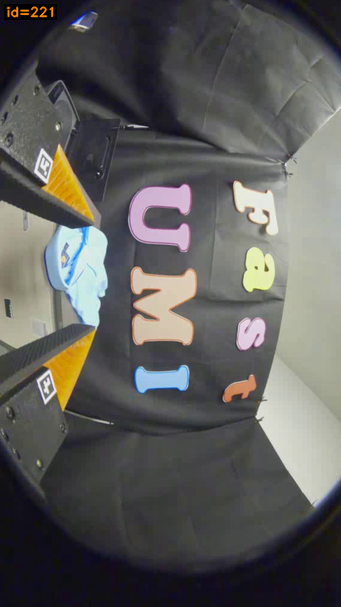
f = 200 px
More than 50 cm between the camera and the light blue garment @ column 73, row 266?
No.
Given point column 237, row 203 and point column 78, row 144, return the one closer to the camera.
Point column 78, row 144.
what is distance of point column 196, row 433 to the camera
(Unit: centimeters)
98.0 cm.
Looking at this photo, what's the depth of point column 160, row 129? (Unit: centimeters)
60.0 cm.
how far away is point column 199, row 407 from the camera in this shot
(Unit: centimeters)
97.3 cm.
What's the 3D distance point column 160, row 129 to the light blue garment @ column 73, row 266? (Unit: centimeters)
76.0 cm.
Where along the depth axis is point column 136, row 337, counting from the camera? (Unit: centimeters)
81.3 cm.
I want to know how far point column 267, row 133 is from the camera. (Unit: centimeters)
55.5 cm.
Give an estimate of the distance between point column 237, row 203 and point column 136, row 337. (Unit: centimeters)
79.5 cm.
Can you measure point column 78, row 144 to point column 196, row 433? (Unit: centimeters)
151.8 cm.
